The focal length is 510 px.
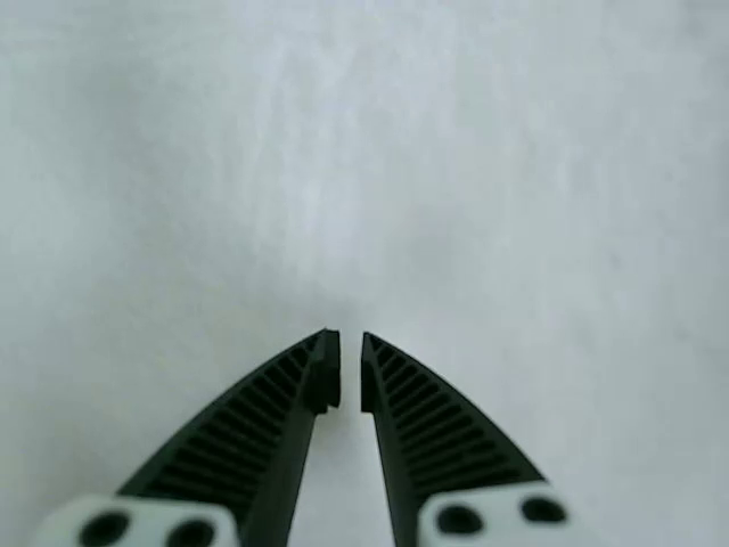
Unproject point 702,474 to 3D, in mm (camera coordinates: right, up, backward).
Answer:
(83, -50, -126)

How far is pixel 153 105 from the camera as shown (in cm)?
15.8

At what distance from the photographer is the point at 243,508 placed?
7.9cm

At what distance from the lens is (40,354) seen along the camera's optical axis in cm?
16.3

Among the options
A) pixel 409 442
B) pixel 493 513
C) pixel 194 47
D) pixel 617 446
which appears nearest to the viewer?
pixel 493 513

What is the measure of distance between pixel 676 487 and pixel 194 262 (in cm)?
14.2

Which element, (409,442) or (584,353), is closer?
(409,442)

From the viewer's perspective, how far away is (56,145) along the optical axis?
164 millimetres

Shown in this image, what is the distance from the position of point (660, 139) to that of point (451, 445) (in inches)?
3.77

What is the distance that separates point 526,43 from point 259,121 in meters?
0.077

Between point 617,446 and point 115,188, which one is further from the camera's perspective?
point 115,188

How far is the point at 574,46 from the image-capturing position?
13.5 cm

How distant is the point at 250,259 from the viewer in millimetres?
150

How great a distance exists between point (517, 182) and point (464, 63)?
0.036 metres

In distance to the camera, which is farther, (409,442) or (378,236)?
(378,236)

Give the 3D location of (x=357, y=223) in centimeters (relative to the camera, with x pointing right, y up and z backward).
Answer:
(-0.2, 1.4, -14.5)

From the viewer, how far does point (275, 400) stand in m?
0.107

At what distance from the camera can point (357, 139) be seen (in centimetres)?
14.5

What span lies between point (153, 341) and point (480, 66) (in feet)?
0.403

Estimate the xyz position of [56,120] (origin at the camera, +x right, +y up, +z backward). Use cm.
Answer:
(-9.8, 4.8, -16.4)

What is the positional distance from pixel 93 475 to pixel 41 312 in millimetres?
53

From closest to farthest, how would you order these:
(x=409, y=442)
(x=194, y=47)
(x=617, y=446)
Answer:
(x=409, y=442)
(x=617, y=446)
(x=194, y=47)

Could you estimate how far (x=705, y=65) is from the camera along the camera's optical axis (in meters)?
0.129
